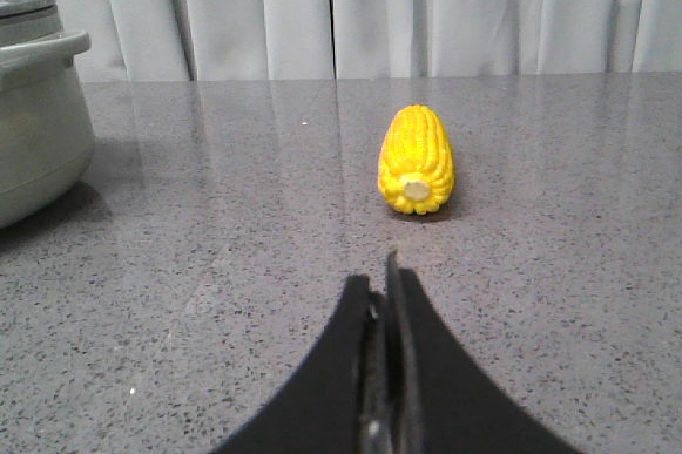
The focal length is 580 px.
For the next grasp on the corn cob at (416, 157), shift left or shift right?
Right.
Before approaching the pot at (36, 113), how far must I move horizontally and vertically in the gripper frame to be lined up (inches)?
Left by 8.5 inches, down by 1.2 inches.
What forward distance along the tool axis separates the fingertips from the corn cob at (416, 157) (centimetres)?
25.3 centimetres.
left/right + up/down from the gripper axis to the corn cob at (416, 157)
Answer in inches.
Right by 0.9 inches, down by 2.3 inches.
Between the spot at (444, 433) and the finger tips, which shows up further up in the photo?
The finger tips.
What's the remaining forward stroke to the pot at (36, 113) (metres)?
0.254 metres.
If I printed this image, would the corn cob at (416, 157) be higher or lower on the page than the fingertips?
Higher.
